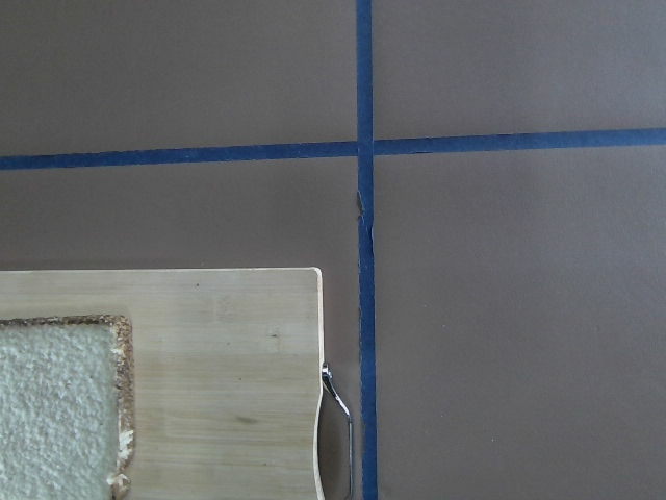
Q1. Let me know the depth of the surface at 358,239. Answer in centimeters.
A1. 32.2 cm.

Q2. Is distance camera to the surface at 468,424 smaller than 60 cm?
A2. Yes.

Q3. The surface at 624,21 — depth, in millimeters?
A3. 302 mm.

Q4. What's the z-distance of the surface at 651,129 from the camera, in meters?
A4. 0.301 m.

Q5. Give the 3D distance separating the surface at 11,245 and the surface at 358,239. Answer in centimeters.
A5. 25.3 cm.

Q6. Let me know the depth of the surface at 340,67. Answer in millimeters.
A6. 323 mm.

